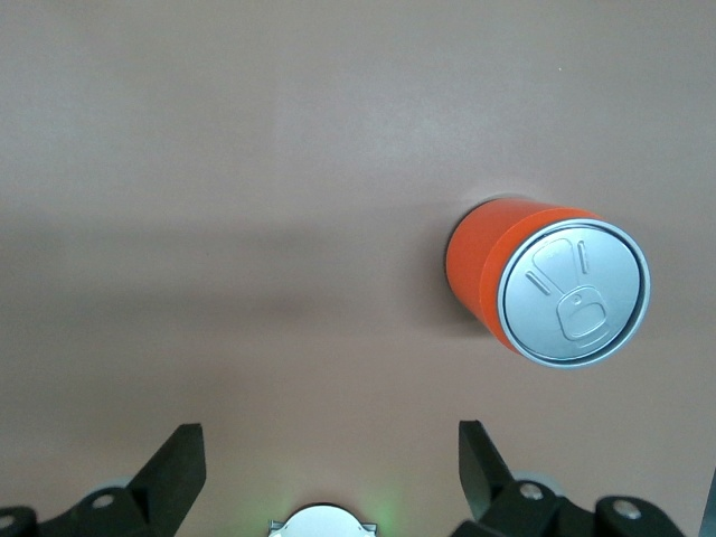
Prompt: Does the surface at [449, 458] fall at a range of less than 1000 mm from the camera? Reply YES or NO.
Response: YES

Prompt: what's the real distance the surface at [100, 82] to the surface at [152, 380]
Give it in mm. Number only.
Response: 442

Prompt: I'd like the distance from the camera to the surface at [100, 82]. Give it in mm. Number only.
Response: 580

Prompt: Need to know the nearer one: the surface at [574, 261] or the surface at [252, 76].
Response: surface at [574, 261]

Prompt: How far apart, point to point, are the surface at [608, 203] and the surface at [517, 72], in mm? Number only.
Response: 233

Prompt: Give the depth of the surface at [608, 203] relative to the camera. Give it in mm. Number only.
Response: 635

Prompt: For this image, determine the depth of the surface at [152, 380]. Give it in mm. Number only.
Response: 680

Prompt: 900 mm: is the surface at [517, 72] farther than that from the camera? Reply YES or NO.
Response: NO

